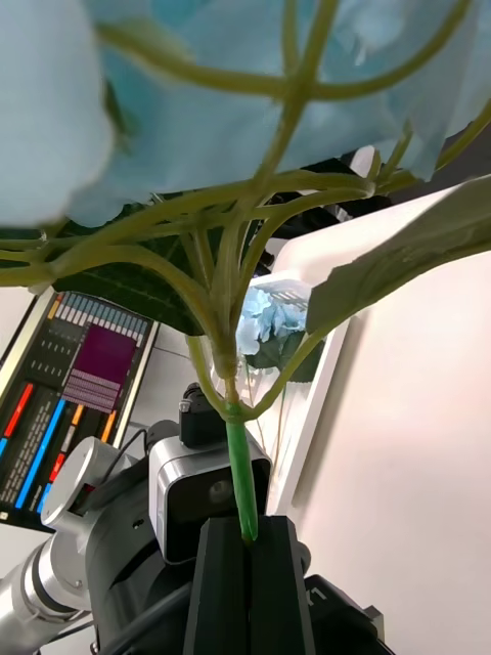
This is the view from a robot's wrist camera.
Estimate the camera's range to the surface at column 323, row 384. 58.4 cm
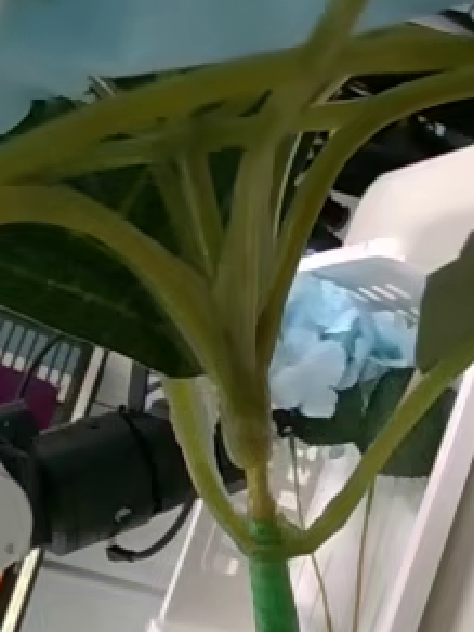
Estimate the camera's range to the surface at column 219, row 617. 78.3 cm
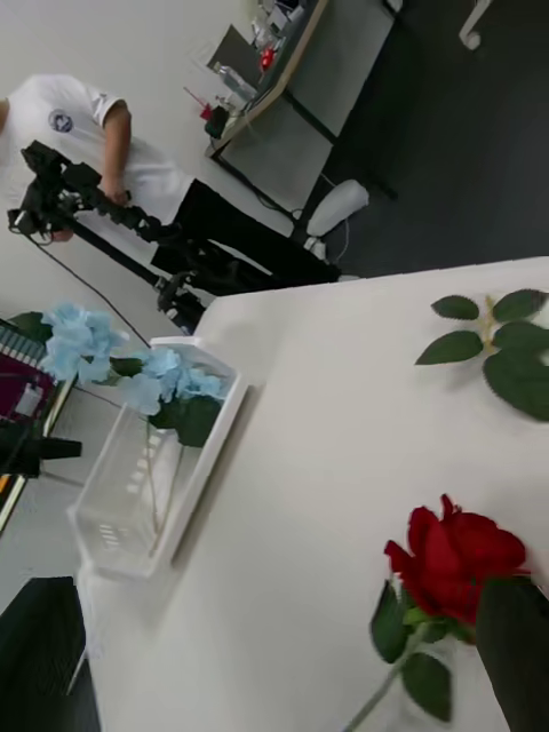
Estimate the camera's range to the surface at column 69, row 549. 229.6 cm
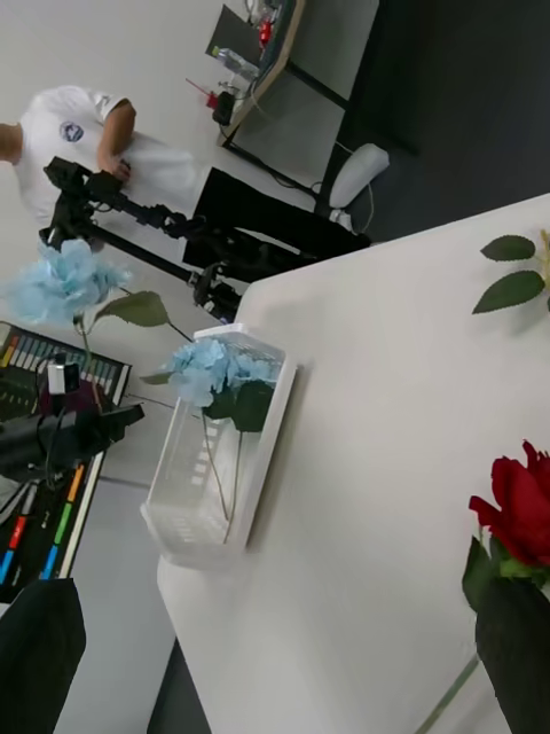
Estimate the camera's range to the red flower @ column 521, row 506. 27.0 cm
